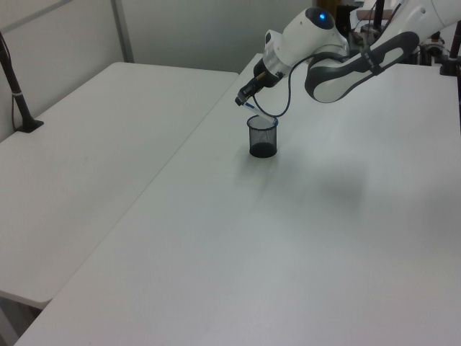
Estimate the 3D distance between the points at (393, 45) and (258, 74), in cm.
34.3
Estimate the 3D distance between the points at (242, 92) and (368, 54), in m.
0.346
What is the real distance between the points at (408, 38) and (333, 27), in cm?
16.9
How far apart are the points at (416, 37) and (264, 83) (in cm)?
37.9
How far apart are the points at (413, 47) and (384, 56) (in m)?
0.059
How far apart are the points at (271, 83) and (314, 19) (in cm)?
21.0
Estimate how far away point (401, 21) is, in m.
0.900
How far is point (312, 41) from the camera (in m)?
0.994
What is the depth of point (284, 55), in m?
1.047
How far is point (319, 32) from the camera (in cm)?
97.5
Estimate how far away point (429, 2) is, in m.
0.871
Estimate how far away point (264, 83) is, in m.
1.135
